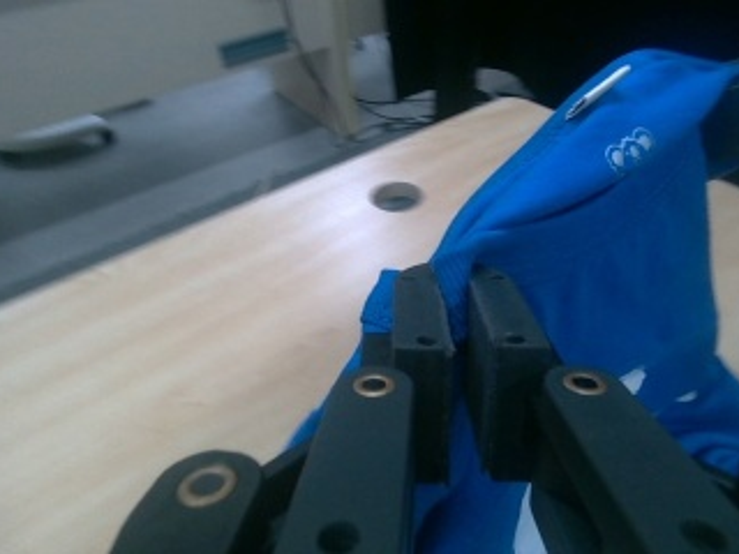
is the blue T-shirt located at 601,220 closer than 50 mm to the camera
Nope
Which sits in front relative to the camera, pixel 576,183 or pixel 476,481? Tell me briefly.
Pixel 476,481 is nearer the lens.
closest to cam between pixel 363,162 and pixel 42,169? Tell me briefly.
Pixel 363,162.
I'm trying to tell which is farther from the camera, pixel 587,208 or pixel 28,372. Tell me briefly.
Pixel 28,372 is the more distant one.
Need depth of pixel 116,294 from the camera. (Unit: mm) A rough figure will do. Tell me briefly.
Approximately 398 mm.
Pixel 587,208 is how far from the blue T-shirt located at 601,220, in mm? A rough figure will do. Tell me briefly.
I get 7 mm.
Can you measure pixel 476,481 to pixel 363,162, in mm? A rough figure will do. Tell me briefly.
Around 450 mm, point to point.
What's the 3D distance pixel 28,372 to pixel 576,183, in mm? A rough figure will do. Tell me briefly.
Looks like 373 mm.
